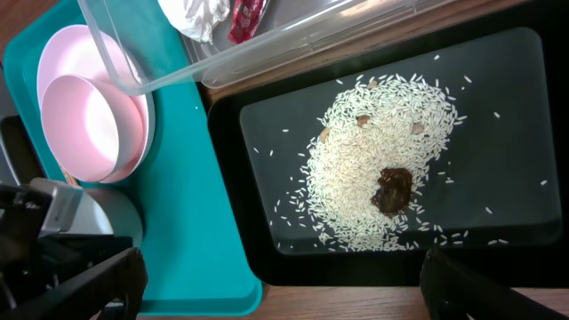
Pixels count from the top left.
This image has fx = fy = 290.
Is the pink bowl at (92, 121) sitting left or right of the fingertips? Easy: left.
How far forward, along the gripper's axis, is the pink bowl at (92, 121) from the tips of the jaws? Estimated 286 mm.
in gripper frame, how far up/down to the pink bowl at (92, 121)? Move 39 mm down.
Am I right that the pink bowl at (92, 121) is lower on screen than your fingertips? No.
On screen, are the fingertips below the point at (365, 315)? No.
